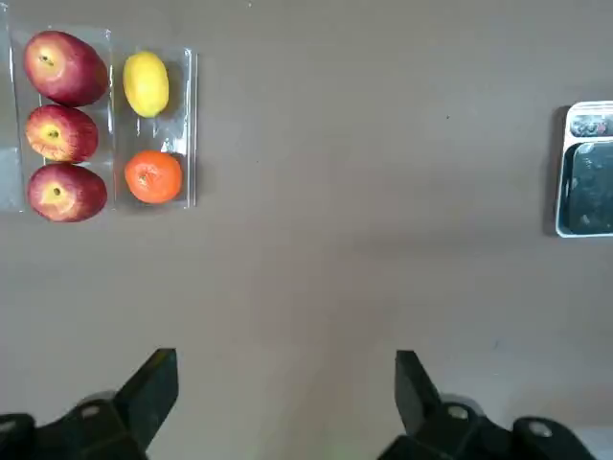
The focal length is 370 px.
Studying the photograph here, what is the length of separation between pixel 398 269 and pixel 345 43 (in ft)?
1.159

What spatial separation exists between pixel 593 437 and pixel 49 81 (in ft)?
3.281

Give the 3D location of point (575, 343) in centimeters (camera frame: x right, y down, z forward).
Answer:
(45.8, 18.6, 63.2)

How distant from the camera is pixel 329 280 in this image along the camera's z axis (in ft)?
1.997

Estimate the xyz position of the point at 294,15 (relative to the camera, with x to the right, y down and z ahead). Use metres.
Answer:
(-0.019, -0.313, 0.526)

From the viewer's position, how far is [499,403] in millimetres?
656

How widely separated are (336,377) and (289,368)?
8.3cm

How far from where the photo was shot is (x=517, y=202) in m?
0.582

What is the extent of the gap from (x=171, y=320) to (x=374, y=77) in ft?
1.653

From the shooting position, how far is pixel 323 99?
21.63 inches

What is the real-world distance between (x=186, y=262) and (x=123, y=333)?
0.564ft

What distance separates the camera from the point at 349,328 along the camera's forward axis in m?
0.626

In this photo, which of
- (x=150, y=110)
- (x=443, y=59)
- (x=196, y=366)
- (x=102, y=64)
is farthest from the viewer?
(x=196, y=366)

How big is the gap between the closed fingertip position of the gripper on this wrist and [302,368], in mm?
518

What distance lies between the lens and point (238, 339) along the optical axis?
24.84 inches

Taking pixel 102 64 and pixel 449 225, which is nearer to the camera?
pixel 102 64

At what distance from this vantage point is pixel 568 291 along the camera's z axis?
61.3 cm

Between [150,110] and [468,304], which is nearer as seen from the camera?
[150,110]

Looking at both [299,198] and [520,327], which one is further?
[520,327]

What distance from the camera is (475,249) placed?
59.8 cm

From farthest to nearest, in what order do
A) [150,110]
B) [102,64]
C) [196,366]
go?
[196,366], [150,110], [102,64]

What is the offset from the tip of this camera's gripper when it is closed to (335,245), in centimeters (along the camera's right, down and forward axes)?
(5.2, -3.4, 44.1)

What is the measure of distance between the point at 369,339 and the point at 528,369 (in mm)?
286

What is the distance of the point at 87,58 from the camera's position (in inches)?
16.47

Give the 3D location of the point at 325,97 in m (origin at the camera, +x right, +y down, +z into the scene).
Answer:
(0.025, -0.204, 0.549)

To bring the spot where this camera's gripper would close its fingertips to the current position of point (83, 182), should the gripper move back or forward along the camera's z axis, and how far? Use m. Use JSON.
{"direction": "forward", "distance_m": 0.296}

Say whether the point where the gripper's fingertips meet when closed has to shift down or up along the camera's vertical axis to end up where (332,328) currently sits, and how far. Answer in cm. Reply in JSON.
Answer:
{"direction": "down", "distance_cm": 10.6}
